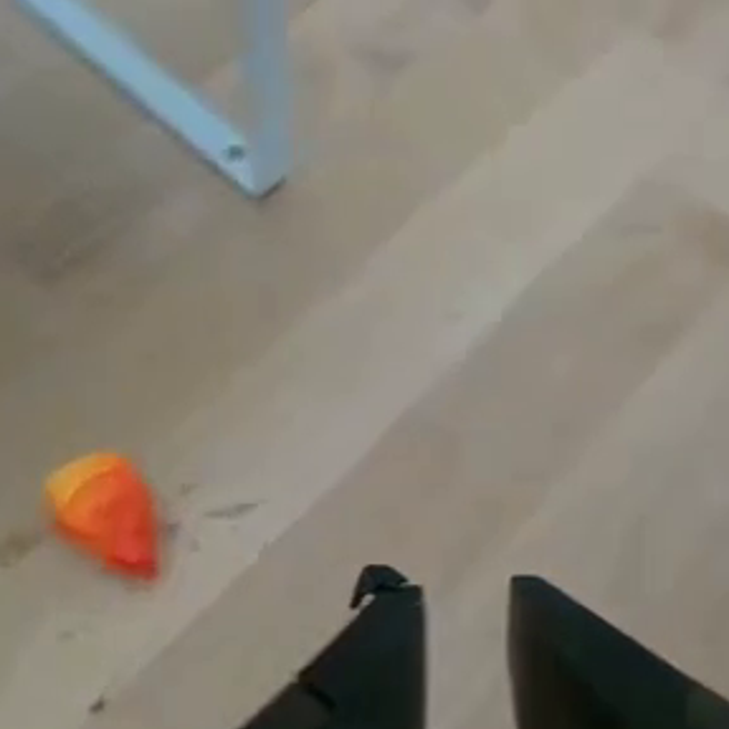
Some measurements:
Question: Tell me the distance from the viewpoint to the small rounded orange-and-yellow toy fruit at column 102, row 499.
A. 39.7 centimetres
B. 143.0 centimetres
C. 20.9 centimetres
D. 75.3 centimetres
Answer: C. 20.9 centimetres

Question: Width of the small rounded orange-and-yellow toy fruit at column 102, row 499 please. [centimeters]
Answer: 2.5 centimetres.

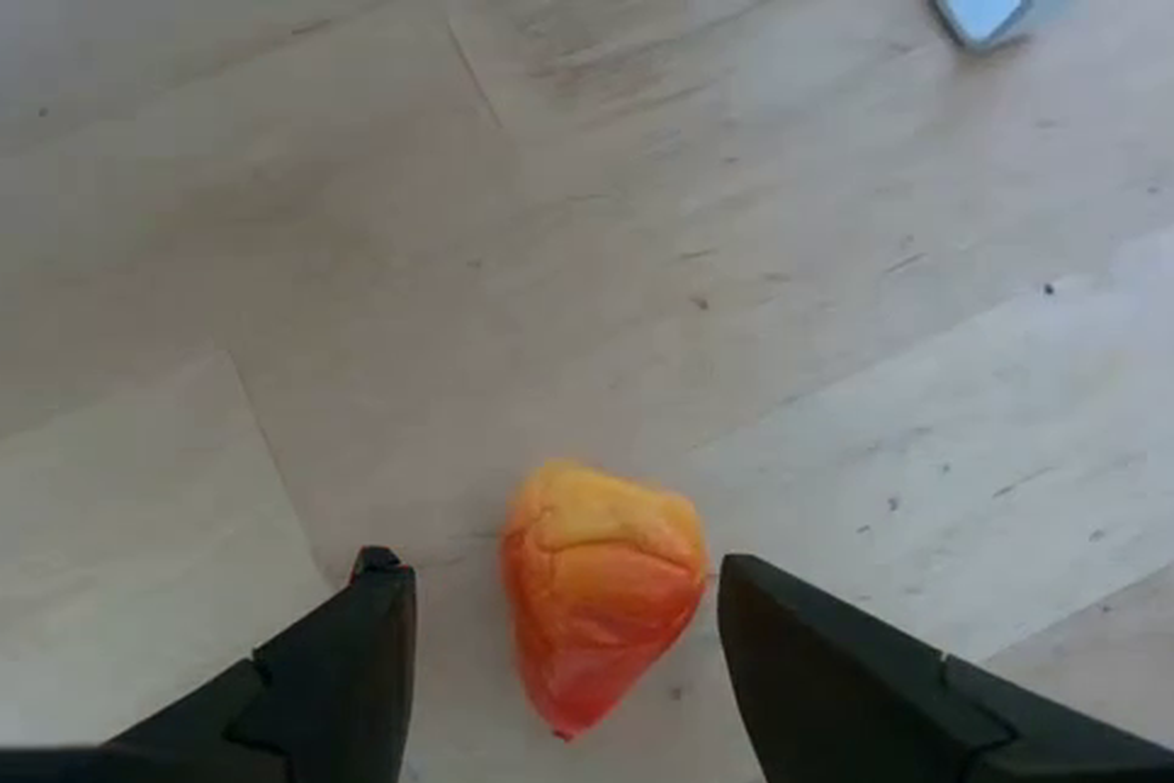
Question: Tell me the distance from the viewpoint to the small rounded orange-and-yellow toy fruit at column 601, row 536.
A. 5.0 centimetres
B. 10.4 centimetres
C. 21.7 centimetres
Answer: B. 10.4 centimetres

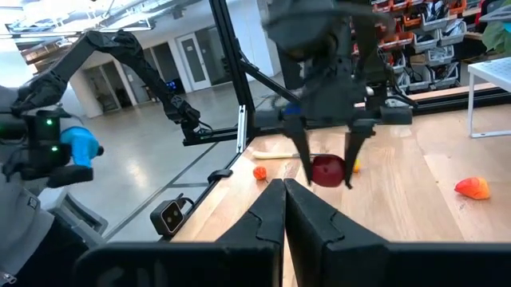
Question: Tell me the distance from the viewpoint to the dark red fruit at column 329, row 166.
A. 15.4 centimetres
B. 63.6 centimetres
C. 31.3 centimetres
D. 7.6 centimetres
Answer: C. 31.3 centimetres

